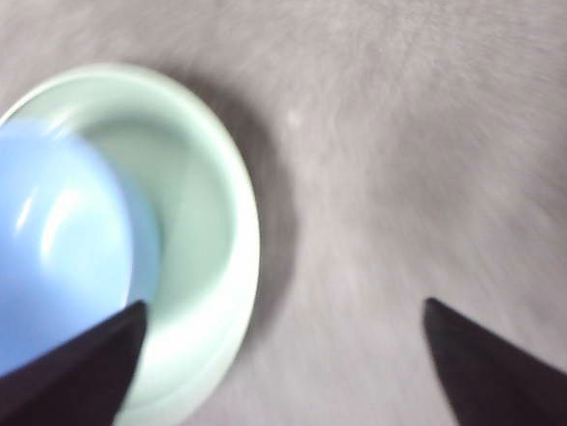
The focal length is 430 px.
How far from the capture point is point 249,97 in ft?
0.76

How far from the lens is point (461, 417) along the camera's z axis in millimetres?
103

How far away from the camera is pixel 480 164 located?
195 millimetres

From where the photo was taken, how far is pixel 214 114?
23.9 centimetres

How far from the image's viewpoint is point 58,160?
0.23 metres

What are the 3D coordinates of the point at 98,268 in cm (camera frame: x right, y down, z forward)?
(-10.6, 3.2, 25.1)

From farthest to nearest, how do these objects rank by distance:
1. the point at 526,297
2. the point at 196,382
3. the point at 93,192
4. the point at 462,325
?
the point at 93,192 → the point at 196,382 → the point at 526,297 → the point at 462,325

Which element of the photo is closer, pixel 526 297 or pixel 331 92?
pixel 526 297

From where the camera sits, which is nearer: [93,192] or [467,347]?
[467,347]

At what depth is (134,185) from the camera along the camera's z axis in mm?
244

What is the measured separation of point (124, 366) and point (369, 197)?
0.448ft

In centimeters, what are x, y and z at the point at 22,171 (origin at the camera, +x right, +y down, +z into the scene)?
(-14.0, -2.3, 23.5)

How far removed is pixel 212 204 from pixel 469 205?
124mm

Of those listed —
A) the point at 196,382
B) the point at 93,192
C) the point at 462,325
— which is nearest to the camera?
the point at 462,325

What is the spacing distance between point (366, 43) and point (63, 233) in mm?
200

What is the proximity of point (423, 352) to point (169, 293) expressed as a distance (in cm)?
13.4

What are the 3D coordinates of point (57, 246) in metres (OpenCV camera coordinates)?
(-0.134, 0.020, 0.260)

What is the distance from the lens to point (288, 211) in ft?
0.73

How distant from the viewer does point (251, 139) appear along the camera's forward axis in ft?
0.76

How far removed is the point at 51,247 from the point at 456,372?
0.785 feet

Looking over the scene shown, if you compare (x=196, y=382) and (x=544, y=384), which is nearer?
(x=544, y=384)

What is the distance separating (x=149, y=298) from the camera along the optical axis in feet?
0.72
